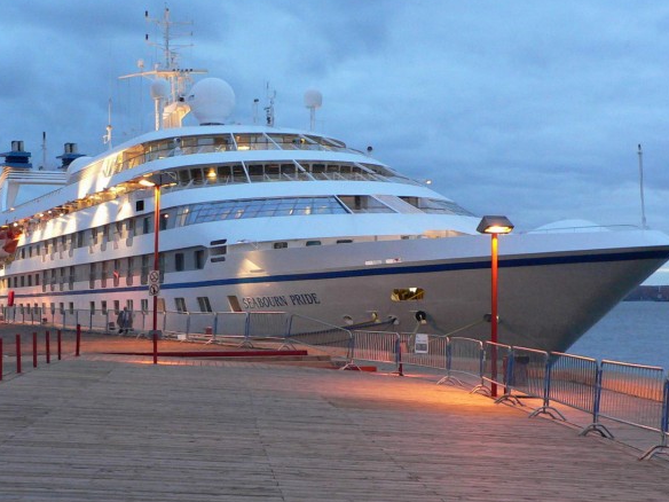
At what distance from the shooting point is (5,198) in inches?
2588

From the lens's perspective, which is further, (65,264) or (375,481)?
(65,264)

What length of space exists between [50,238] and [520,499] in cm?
4754

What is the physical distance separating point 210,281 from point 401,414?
19.6 metres

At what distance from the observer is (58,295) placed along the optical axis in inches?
2010

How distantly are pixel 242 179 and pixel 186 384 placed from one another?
2048 centimetres

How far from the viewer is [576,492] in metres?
8.86

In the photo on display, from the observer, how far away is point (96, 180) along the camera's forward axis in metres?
46.2

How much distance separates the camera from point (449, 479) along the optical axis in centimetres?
903

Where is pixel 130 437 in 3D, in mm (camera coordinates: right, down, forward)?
(-2236, 2036, 10435)

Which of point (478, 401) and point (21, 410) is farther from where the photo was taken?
point (478, 401)

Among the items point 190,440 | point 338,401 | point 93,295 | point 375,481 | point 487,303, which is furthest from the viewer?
point 93,295

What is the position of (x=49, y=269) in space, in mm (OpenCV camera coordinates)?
(-15921, 1062, 53049)

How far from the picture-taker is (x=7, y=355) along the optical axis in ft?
81.1

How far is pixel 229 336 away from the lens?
30633mm

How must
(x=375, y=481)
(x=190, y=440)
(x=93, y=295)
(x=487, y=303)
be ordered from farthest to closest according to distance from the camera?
(x=93, y=295) > (x=487, y=303) > (x=190, y=440) > (x=375, y=481)

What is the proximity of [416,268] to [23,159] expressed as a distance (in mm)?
49849

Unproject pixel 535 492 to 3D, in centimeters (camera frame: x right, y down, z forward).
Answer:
(179, 215, 867)

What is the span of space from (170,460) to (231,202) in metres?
25.8

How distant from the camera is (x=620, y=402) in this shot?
13.1 metres

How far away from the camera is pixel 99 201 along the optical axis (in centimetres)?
4680

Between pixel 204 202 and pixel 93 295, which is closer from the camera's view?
pixel 204 202

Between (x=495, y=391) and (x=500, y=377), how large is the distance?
8.77ft
